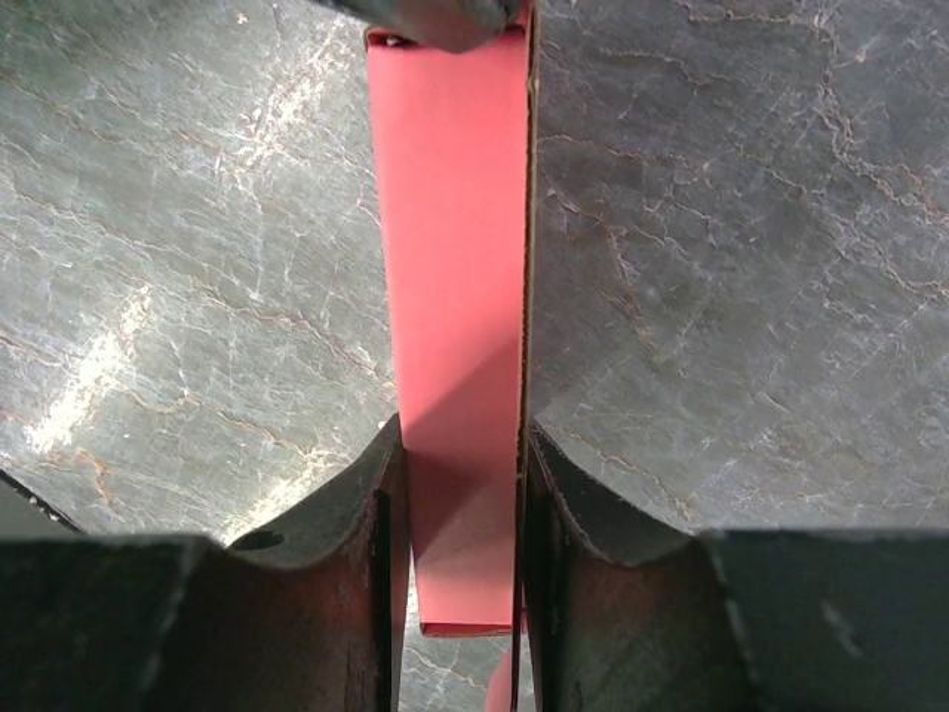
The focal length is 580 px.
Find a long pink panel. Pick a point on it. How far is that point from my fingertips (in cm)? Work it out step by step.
Where the fingertips would meet: pixel (463, 428), depth ≈ 14.9 cm
Long pink panel: pixel (452, 223), depth ≈ 9.4 cm
Ahead = object depth − fingertip depth = 9.4 − 14.9 = -5.5 cm
Right of the fingertips ≈ -0.1 cm
Down from the fingertips ≈ -4.0 cm
Distance = √(ahead² + right² + down²) = √((-5.5)² + (-0.1)² + (-4.0)²) = 6.8 cm
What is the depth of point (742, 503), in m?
0.206
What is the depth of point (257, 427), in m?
0.221
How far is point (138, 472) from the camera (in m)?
0.238
